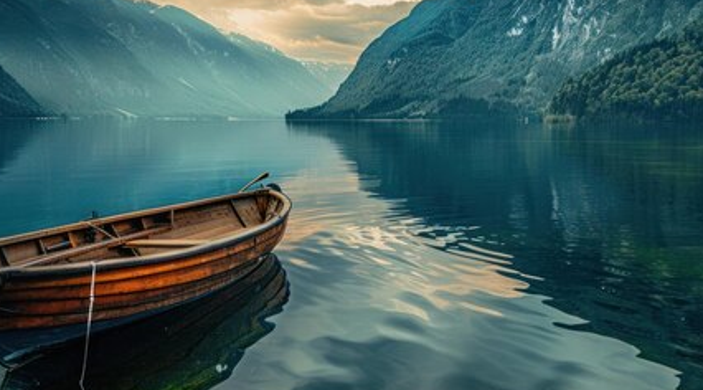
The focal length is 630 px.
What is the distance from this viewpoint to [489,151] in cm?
7574

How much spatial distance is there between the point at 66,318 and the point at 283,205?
10.2 metres

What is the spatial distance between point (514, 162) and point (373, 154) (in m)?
20.1

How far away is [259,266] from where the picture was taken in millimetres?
19726

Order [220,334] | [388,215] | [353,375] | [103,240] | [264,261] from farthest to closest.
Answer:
[388,215]
[264,261]
[103,240]
[220,334]
[353,375]

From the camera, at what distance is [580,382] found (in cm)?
1076

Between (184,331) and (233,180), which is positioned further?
(233,180)

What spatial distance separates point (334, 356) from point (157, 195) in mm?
30708

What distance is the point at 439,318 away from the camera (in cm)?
1463

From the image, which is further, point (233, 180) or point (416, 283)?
point (233, 180)

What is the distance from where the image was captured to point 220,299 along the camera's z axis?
16631mm

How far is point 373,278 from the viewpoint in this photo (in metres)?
18.6

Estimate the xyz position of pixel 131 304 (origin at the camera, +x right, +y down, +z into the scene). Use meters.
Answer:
(-4.68, 2.34, 13.67)

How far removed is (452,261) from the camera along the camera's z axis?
20.1 metres

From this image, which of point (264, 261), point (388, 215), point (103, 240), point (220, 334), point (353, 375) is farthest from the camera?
point (388, 215)

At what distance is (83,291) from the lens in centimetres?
1246

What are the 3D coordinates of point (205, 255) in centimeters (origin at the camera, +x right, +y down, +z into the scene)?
(-351, 145, 1535)

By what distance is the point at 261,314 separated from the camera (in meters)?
15.7

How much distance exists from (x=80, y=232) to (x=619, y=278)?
48.9ft

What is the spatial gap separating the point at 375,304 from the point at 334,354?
3437 mm

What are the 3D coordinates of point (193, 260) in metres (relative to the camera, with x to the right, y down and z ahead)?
(-3.68, 1.53, 14.95)

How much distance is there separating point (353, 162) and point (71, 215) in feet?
110

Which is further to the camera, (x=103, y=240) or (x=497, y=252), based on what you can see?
(x=497, y=252)
